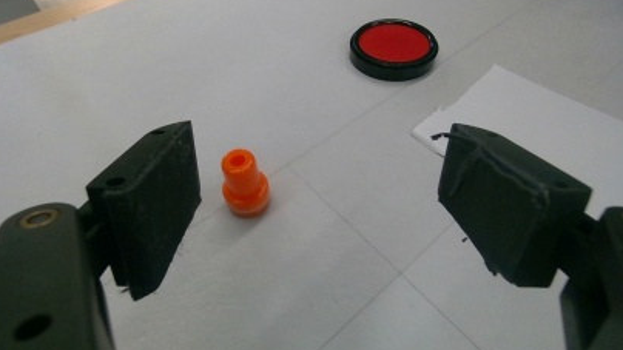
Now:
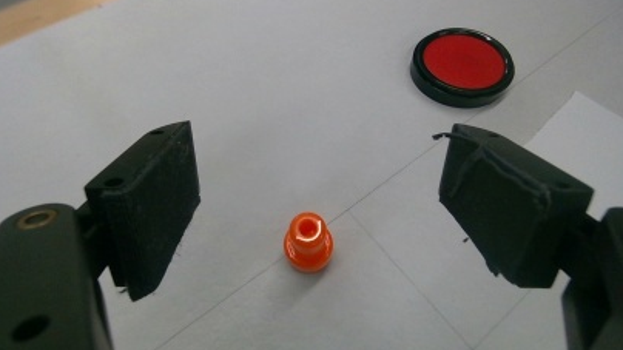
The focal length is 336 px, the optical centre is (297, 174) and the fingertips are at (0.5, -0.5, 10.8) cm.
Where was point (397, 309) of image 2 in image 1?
[330, 243]
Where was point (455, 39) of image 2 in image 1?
[385, 27]
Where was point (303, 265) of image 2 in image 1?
[238, 205]
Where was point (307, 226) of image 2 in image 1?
[237, 159]
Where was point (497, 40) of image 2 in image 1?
[422, 26]
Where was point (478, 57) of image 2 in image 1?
[406, 39]
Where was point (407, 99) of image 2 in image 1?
[346, 76]
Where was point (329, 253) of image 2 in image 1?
[265, 194]
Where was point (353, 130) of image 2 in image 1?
[297, 102]
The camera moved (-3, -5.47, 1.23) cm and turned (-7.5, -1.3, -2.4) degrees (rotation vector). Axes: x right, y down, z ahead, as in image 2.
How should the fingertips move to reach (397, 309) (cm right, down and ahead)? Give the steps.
In image 1: (330, 243)
Lens distortion: small
With the camera's turn undone = (330, 243) rotated by (7.5, 1.3, 2.4) degrees = (335, 200)
Parallax in y = 200 − 309 = -109 px
Pixels from centre = 200 − 174 = 26 px
Depth = (focal length × move down − pixels from centre × move ahead) / parallax = (336 × (-5.47) − 26 × 1.23) / (-109) = (-1837.92 − 31.98) / (-109) = -1869.9 / (-109) = 17.2 cm
Right of the camera = (x − centre x) × depth / focal length = (397 − 297) × 17.2 / 336 = 5.1 cm
Down from the camera = (y − centre y) × depth / focal length = (309 − 174) × 17.2 / 336 = 6.9 cm
From the fingertips = (right, down, depth) − fingertips = (5.1, 6.9, 17.2) − (0.5, -0.5, 10.8) = (4.6, 7.4, 6.4) cm
Between the fingers? no
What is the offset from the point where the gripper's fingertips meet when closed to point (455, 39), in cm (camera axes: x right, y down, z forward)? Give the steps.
In image 1: (385, 27)
Lens distortion: small
With the camera's turn undone = (385, 27) rotated by (7.5, 1.3, 2.4) degrees = (407, -26)
Parallax in y = -26 − 39 = -65 px
Pixels from centre = -26 − 174 = -200 px
Depth = (focal length × move down − pixels from centre × move ahead) / parallax = (336 × (-5.47) − (-200) × 1.23) / (-65) = (-1837.92 − (-246)) / (-65) = -1591.92 / (-65) = 24.5 cm
Right of the camera ≈ 11.6 cm
Down from the camera ≈ -10.0 cm
From the fingertips = (right, down, depth) − fingertips = (11.6, -10.0, 24.5) − (0.5, -0.5, 10.8) = (11.1, -9.5, 13.7) cm
Between the fingers? no
